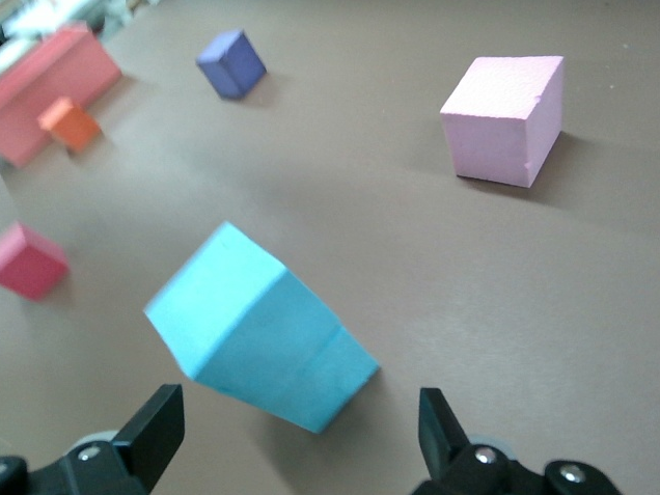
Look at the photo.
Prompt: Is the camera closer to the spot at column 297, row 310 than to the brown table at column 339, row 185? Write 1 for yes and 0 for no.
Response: 1

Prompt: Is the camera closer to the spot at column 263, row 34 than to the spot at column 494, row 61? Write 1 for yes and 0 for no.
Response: 0

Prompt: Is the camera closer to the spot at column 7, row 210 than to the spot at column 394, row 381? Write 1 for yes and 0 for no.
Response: 0

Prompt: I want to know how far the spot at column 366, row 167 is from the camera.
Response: It's 380 mm away.

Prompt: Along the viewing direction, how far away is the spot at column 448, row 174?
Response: It's roughly 331 mm from the lens.

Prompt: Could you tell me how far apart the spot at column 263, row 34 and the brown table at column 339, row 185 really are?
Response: My estimate is 454 mm.

